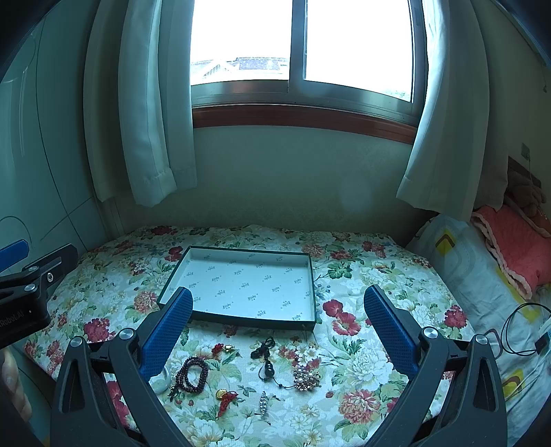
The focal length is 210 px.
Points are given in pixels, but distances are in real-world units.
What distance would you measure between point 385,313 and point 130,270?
0.622 metres

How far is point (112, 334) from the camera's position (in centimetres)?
31.0

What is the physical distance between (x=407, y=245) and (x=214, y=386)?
848 mm

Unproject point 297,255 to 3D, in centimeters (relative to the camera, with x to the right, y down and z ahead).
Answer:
(5.0, 6.4, 53.8)

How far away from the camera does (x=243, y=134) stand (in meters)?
0.625

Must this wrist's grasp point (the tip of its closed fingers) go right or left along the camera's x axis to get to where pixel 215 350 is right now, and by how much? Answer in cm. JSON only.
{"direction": "left", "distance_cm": 11.5}

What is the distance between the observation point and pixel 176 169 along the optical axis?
1.871 ft

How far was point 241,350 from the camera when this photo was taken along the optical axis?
1.111ft

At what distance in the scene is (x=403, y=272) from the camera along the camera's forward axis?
20.46 inches

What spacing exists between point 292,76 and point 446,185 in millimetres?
648

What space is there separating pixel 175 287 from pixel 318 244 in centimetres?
43.8

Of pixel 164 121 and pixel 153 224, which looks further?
pixel 153 224

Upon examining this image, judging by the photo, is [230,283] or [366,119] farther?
[366,119]

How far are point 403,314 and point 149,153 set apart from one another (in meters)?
0.607

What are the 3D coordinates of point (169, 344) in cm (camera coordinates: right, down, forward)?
(-5.2, 5.5, 8.1)

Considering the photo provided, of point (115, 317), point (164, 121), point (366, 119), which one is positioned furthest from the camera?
point (366, 119)

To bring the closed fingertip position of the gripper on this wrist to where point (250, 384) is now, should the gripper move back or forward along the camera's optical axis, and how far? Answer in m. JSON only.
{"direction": "forward", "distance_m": 0.152}

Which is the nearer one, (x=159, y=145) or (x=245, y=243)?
(x=159, y=145)

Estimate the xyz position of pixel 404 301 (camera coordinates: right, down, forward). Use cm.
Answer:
(30.9, 17.5, 43.0)

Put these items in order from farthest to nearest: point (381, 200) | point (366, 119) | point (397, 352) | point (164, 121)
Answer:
point (381, 200) > point (366, 119) > point (164, 121) > point (397, 352)

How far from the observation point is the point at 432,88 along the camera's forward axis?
0.394 m

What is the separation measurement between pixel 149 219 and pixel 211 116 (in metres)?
0.490

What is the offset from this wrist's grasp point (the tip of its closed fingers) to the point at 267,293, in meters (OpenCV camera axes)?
(-0.025, 0.105, 0.333)

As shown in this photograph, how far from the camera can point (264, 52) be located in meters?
0.586

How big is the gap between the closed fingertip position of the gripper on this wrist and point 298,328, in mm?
292

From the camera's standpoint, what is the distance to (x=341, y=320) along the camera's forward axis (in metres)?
0.398

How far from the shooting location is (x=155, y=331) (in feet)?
0.240
